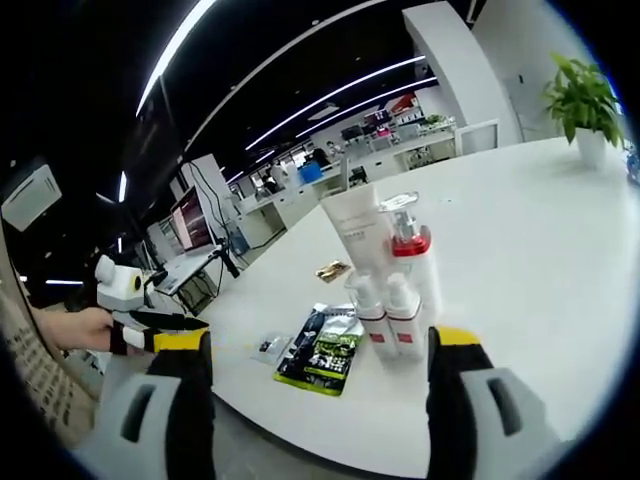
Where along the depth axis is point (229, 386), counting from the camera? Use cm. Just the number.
26
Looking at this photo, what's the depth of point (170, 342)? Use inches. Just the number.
3
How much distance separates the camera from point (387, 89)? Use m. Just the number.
4.21
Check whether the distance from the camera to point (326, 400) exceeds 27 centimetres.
No.
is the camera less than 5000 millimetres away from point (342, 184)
Yes.
